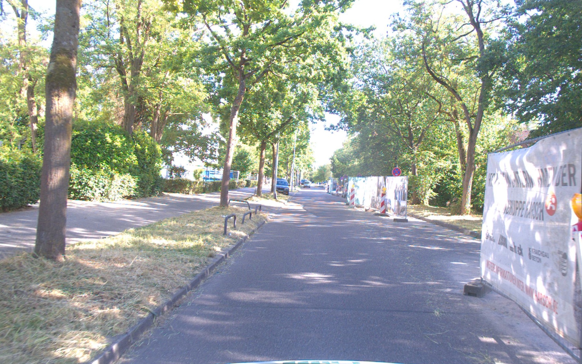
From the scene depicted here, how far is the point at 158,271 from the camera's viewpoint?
22.1 ft

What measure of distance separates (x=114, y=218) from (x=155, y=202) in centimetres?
758

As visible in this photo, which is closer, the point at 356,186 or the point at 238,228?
the point at 238,228

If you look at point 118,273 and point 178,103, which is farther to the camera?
point 178,103

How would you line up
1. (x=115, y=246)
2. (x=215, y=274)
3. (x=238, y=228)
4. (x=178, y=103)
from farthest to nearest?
(x=178, y=103)
(x=238, y=228)
(x=115, y=246)
(x=215, y=274)

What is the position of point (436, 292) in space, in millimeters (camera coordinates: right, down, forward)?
(2046, 1572, 7091)

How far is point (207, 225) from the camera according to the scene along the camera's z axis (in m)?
13.4

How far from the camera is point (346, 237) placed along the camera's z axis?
45.6 ft

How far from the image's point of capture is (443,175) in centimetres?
3590

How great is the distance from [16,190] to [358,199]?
23.8 metres

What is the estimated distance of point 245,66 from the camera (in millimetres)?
19182

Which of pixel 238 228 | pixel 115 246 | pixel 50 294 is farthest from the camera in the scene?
pixel 238 228

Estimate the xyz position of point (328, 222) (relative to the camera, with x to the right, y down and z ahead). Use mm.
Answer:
(1286, 1600, 19052)

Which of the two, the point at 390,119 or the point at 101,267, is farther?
the point at 390,119

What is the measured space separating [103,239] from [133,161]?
44.8ft

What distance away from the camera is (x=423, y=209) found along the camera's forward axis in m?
29.5

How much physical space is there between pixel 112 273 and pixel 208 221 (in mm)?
8424

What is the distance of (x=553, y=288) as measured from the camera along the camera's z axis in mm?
7265

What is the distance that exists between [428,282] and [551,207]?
23.7 m

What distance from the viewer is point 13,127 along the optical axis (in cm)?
4320

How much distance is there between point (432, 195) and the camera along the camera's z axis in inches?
1413

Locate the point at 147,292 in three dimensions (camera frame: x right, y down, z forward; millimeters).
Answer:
(-1686, 1229, 5568)

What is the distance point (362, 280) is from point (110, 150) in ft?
51.5
